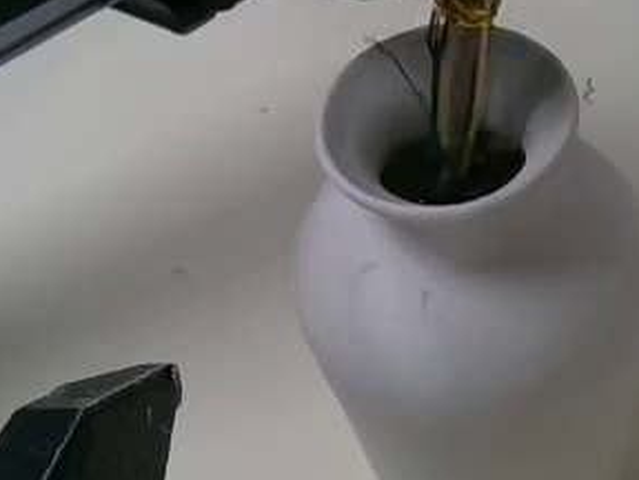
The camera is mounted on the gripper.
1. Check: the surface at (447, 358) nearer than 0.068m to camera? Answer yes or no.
no
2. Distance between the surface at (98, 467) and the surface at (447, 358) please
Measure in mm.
101mm
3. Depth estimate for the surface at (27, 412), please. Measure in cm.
7.7cm
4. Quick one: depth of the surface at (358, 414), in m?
0.197m
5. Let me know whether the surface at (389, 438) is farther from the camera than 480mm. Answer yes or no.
no
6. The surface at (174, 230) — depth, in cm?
34.1cm
